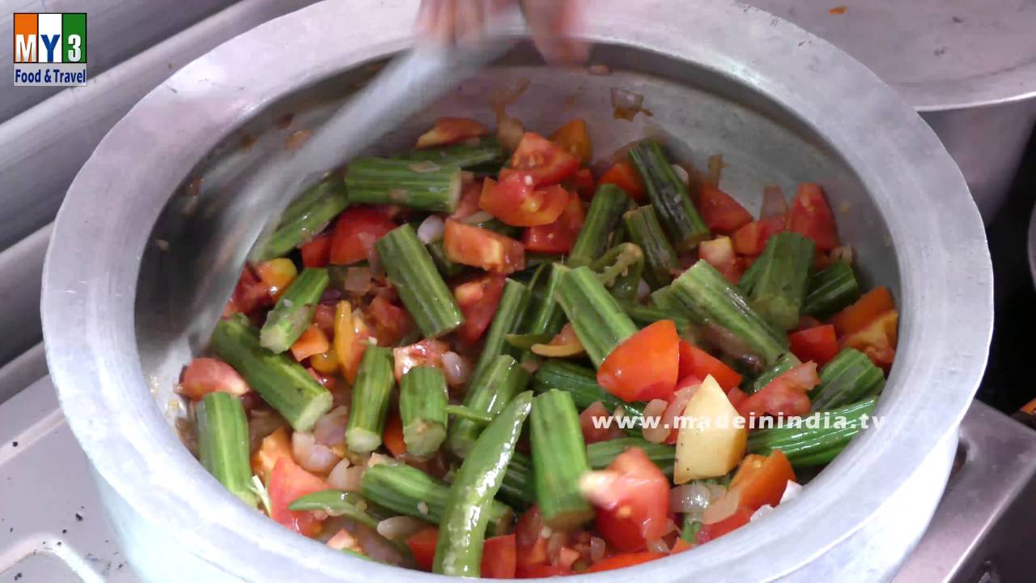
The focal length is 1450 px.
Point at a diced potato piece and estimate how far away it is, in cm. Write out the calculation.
Pixel: (709, 436)
Edge pixels: (700, 478), (718, 384)
Span in pixels = sqrt((718 - 700)^2 + (478 - 384)^2) = 96 px
Actual span ≈ 3.8 cm
Distance = focal length * actual span / span in pixels = 1450 * 3.8 / 96 = 57.4 cm
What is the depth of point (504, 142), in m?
0.70
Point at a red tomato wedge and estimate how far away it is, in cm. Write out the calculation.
Pixel: (630, 501)
Edge pixels: (629, 448), (631, 551)
Span in pixels = sqrt((631 - 629)^2 + (551 - 448)^2) = 103 px
Actual span ≈ 4.0 cm
Distance = focal length * actual span / span in pixels = 1450 * 4.0 / 103 = 56.3 cm
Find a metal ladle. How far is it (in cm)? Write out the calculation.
Pixel: (335, 151)
Edge pixels: (185, 331), (515, 7)
Span in pixels = sqrt((515 - 185)^2 + (331 - 7)^2) = 462 px
Actual span ≈ 19.6 cm
Distance = focal length * actual span / span in pixels = 1450 * 19.6 / 462 = 61.5 cm
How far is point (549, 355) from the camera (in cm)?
63.2
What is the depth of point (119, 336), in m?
0.55
